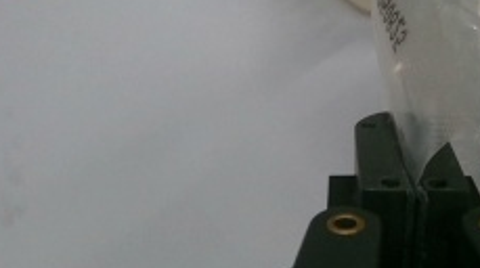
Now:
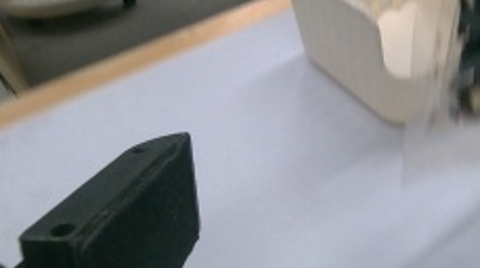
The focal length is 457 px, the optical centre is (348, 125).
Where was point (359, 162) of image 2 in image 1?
[336, 53]
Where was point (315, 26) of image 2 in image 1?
out of view
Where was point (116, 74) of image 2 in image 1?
out of view
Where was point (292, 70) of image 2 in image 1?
out of view
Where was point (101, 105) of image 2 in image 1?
out of view
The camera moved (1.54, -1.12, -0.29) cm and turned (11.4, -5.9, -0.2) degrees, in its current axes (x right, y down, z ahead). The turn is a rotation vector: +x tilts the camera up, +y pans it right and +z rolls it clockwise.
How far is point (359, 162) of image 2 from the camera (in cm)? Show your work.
Same point in image 1: (336, 53)
Lens distortion: small
Without the rotation = (336, 53) rotated by (-11.4, 5.9, 0.2) degrees = (383, 145)
Shift in x = 383 - 359 = 24 px
Pixels from centre = 383 - 348 = 35 px
Depth = (focal length × move right - pixels from centre × move ahead) / shift = (457 × 1.54 - 35 × (-0.29)) / 24 = (703.78 - (-10.15)) / 24 = 713.93 / 24 = 29.7 cm
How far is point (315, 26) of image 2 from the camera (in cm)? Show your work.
Same point in image 1: out of view, so can't triangulate
Depth by eye ≈ 32.1 cm
